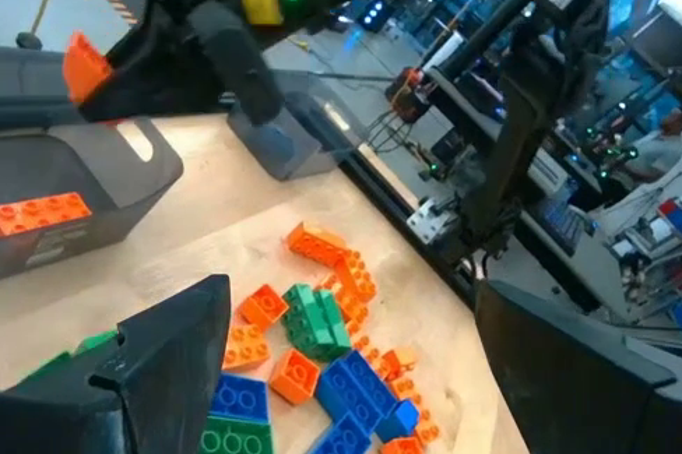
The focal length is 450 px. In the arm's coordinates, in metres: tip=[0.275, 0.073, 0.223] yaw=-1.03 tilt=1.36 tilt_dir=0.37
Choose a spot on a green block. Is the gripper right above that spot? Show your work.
Green block: at (238, 442)
Spot straight below the gripper: below the picture
Error right in the picture ≈ 0.087 m
Error up in the picture ≈ 0.087 m
Picture right, in the arm's axes = (cos(yaw), sin(yaw)) = (cos(-1.03), sin(-1.03)) = (0.515, -0.857)
Picture up, in the arm's axes = (-sin(yaw), cos(yaw)) = (0.857, 0.515)
Move = error right * picture right + error up * picture up = 0.087 * (0.515, -0.857) + 0.087 * (0.857, 0.515) = (0.119, -0.030) m
New position = tip + move = (0.275, 0.073) + (0.119, -0.030) = (0.394, 0.043) m
Length of the move = sqrt(0.119^2 + (-0.030)^2) = 0.123 m
Lined up (within 0.02 m)? 0.123 >= 0.02, so no
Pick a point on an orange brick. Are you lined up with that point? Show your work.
Orange brick: at (296, 372)
Spot straight below the gripper: below the picture
Error right in the picture ≈ 0.134 m
Error up in the picture ≈ 0.165 m
Picture right, in the arm's axes = (cos(yaw), sin(yaw)) = (cos(-1.03), sin(-1.03)) = (0.515, -0.857)
Picture up, in the arm's axes = (-sin(yaw), cos(yaw)) = (0.857, 0.515)
Move = error right * picture right + error up * picture up = 0.134 * (0.515, -0.857) + 0.165 * (0.857, 0.515) = (0.210, -0.030) m
New position = tip + move = (0.275, 0.073) + (0.210, -0.030) = (0.485, 0.043) m
Length of the move = sqrt(0.210^2 + (-0.030)^2) = 0.212 m
Lined up (within 0.02 m)? 0.212 >= 0.02, so no
